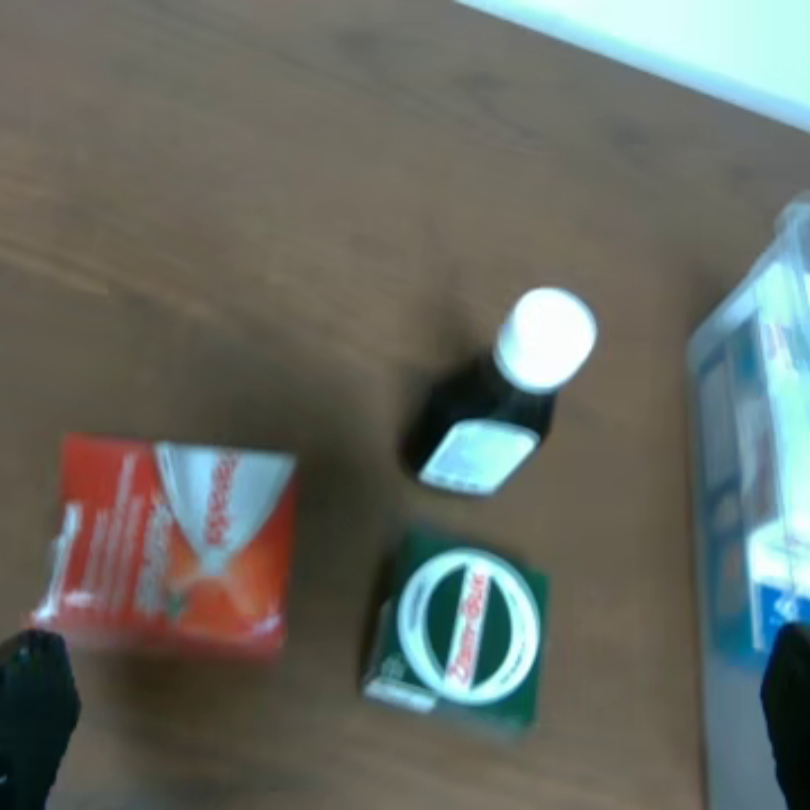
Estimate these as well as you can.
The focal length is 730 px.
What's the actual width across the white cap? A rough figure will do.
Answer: Approximately 3 cm.
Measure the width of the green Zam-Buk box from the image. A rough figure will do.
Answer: Approximately 6 cm.
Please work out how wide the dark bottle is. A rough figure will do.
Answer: Approximately 4 cm.
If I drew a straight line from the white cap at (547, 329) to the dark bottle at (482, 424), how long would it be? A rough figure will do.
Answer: Approximately 5 cm.
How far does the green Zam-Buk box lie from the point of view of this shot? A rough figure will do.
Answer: Approximately 27 cm.
